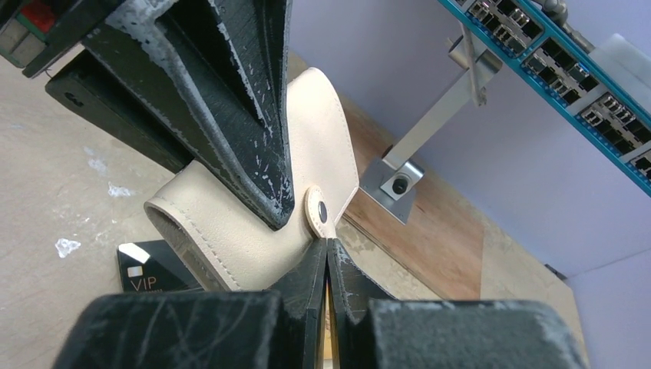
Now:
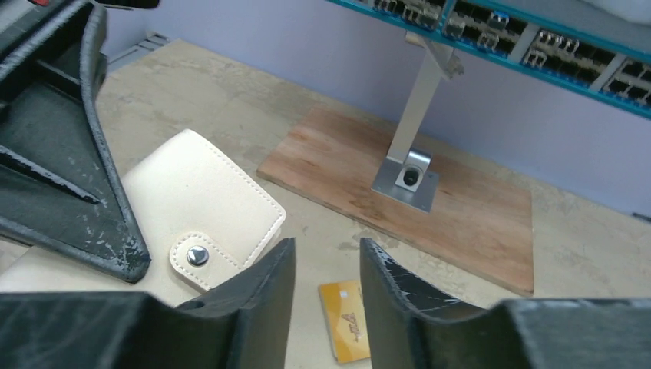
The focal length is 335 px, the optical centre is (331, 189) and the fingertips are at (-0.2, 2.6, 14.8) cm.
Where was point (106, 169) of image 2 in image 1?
[280, 93]
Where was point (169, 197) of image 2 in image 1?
[304, 141]
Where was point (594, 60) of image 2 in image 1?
[635, 135]
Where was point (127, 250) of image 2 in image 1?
[283, 192]
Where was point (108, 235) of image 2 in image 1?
[271, 171]
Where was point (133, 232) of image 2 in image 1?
[289, 173]
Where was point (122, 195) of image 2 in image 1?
[286, 128]
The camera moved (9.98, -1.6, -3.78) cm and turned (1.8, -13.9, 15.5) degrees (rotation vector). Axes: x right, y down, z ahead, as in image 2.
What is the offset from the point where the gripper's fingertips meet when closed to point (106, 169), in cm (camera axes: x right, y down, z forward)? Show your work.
In image 1: (280, 93)
Lens distortion: small
Corrected for the turn = (280, 93) rotated by (-1.8, 13.9, -15.5) degrees = (339, 111)
Disparity in x = 339 − 106 = 233 px
Pixels from centre = 339 − 331 = 8 px
Depth = (focal length × move right − pixels from centre × move ahead) / disparity = (335 × 9.98 − 8 × (-3.78)) / 233 = (3343.3 − (-30.24)) / 233 = 3373.54 / 233 = 14.5 cm
Right of the camera ≈ -9.9 cm
Down from the camera ≈ -0.9 cm
Offset = (right, down, depth) − fingertips = (-9.9, -0.9, 14.5) − (-0.2, 2.6, 14.8) = (-9.7, -3.5, -0.3) cm
Would the fingertips close on that exact spot? no
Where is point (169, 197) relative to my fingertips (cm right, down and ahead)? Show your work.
In image 1: (304, 141)
Lens distortion: small
Corrected for the turn = (304, 141) rotated by (-1.8, 13.9, -15.5) degrees = (374, 149)
Disparity in x = 374 − 169 = 205 px
Pixels from centre = 374 − 331 = 43 px
Depth = (focal length × move right − pixels from centre × move ahead) / disparity = (335 × 9.98 − 43 × (-3.78)) / 205 = (3343.3 − (-162.54)) / 205 = 3505.84 / 205 = 17.1 cm
Right of the camera = (x − centre x) × depth / focal length = (169 − 331) × 17.1 / 335 = -8.3 cm
Down from the camera = (y − centre y) × depth / focal length = (197 − 189) × 17.1 / 335 = 0.4 cm
Offset = (right, down, depth) − fingertips = (-8.3, 0.4, 17.1) − (-0.2, 2.6, 14.8) = (-8.1, -2.2, 2.3) cm
Would the fingertips close on that exact spot? no
